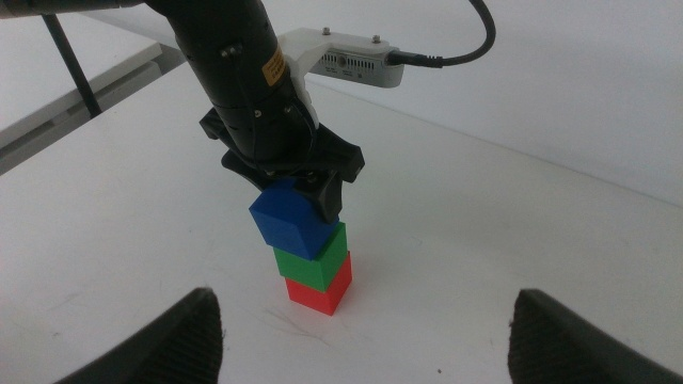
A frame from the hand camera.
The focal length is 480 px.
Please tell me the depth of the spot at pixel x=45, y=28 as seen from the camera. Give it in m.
Roughly 0.949 meters

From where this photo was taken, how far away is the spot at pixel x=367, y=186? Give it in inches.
Roughly 24.8 inches

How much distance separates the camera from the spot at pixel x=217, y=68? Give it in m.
Roughly 0.270 meters

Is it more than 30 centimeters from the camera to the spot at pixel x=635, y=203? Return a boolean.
True

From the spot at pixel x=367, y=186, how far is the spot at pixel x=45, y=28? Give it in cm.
Roughly 76.1 centimeters

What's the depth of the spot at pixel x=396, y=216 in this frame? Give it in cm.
Roughly 59.3 centimeters

